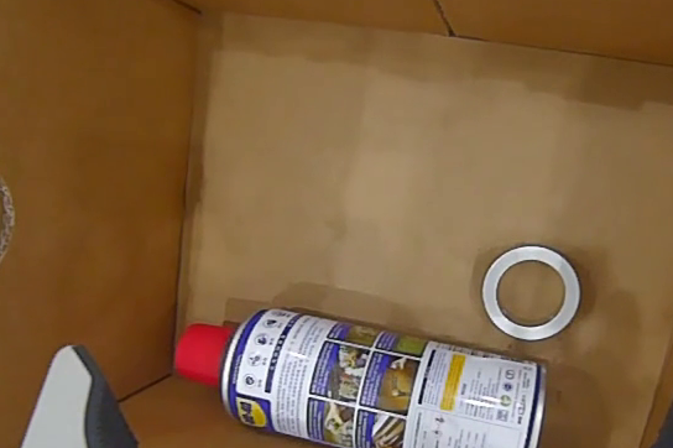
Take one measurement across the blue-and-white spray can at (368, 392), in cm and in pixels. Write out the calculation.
True size ≈ 19.0 cm
Edge pixels: (177, 350), (540, 430)
Size in pixels = sqrt((540 - 177)^2 + (430 - 350)^2) = 372 px
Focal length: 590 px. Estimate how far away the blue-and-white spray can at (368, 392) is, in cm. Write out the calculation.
Distance = focal length * true size / size in pixels = 590 * 19.0 / 372 = 30.1 cm
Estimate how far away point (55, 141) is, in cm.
24.3
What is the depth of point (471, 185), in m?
0.315
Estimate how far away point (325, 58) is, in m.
0.316
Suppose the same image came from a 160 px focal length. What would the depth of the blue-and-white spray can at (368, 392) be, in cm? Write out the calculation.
Distance = focal length * true size / size in pixels = 160 * 19.0 / 372 = 8.2 cm
